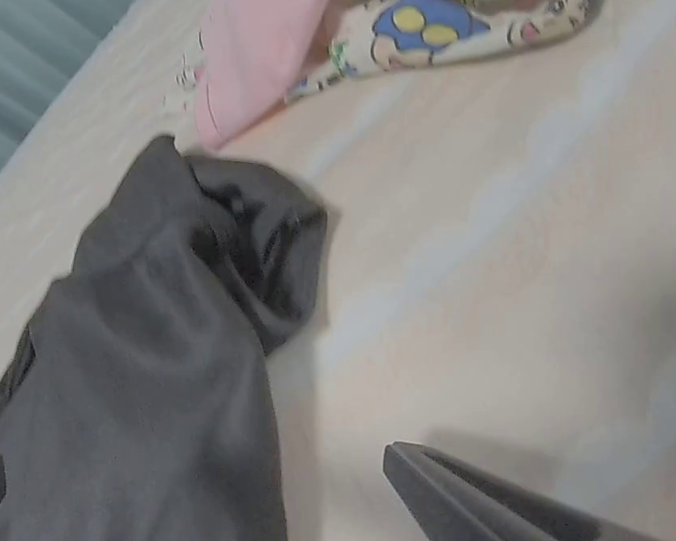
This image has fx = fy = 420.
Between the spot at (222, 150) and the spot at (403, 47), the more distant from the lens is the spot at (222, 150).
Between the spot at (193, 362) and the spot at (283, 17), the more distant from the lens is the spot at (283, 17).
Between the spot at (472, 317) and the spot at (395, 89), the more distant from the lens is the spot at (395, 89).
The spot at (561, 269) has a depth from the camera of 11.9cm.
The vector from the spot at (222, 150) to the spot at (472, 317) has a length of 17.6cm.
